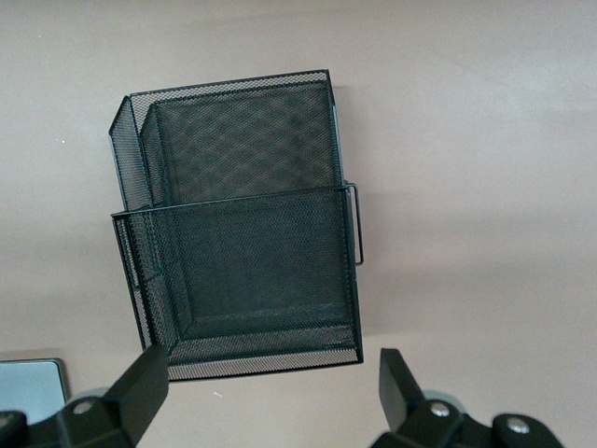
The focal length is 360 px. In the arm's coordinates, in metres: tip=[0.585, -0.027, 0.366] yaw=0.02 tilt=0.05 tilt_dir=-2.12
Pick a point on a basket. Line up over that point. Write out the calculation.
Basket: at (235, 233)
Going straight down, the gripper lands at: (297, 228)
Offset right in the image: about -0.089 m
Offset up in the image: about -0.006 m
Image right, in the arm's axes = (cos(yaw), sin(yaw)) = (cos(0.02), sin(0.02)) = (1.000, 0.020)
Image up, in the arm's axes = (-sin(yaw), cos(yaw)) = (-0.020, 1.000)
Move = offset right * image right + offset up * image up = -0.089 * (1.000, 0.020) + (-0.006) * (-0.020, 1.000) = (-0.089, -0.008) m
New position = tip + move = (0.585, -0.027) + (-0.089, -0.008) = (0.496, -0.035) m
Length of the move = sqrt((-0.089)^2 + (-0.008)^2) = 0.089 m
Lined up before moving (within 0.02 m)? 0.089 >= 0.02, so no
